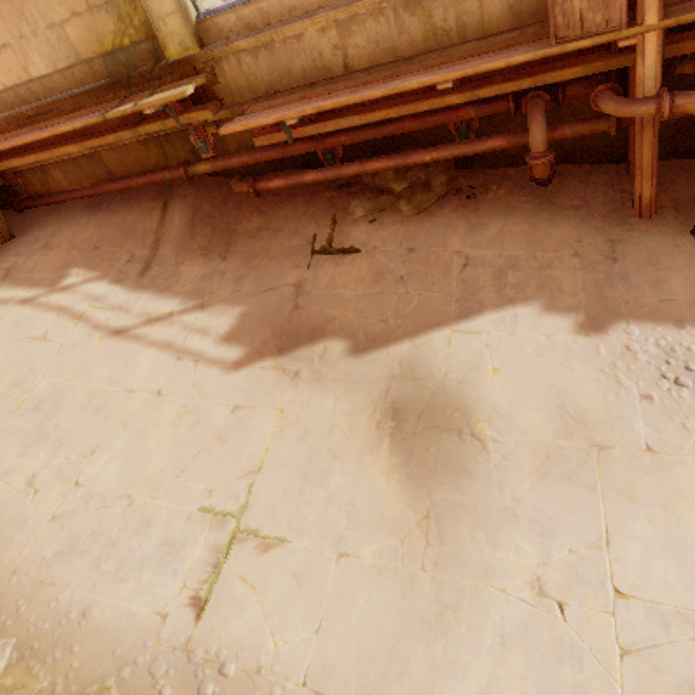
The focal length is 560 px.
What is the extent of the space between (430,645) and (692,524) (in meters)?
1.90

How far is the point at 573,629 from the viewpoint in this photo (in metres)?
3.67

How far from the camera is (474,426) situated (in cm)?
473

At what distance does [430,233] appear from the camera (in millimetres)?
6185

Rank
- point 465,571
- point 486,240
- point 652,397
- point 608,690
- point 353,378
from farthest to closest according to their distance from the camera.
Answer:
1. point 486,240
2. point 353,378
3. point 652,397
4. point 465,571
5. point 608,690

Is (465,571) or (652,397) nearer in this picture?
(465,571)

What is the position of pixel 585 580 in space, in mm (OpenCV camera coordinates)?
(1478, 1456, 3868)

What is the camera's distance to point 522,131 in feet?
18.9

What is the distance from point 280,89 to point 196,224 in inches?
78.9

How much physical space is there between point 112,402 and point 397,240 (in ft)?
11.4

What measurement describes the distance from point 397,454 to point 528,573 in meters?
1.22

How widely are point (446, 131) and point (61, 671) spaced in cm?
604

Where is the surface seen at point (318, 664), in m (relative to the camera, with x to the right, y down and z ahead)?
(-0.20, 1.94, 3.61)

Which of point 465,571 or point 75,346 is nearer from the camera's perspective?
point 465,571

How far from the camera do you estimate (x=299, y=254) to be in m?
6.53

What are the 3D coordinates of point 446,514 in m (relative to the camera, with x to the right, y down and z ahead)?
(0.68, 1.19, 4.26)

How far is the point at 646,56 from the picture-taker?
4.79 m

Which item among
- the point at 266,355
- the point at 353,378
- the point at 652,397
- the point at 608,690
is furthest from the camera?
the point at 266,355

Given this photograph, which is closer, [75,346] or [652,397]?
[652,397]

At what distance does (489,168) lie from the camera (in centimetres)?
648

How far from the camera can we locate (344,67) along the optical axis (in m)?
5.98

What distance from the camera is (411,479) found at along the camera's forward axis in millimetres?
4488

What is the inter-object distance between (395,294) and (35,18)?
570 cm
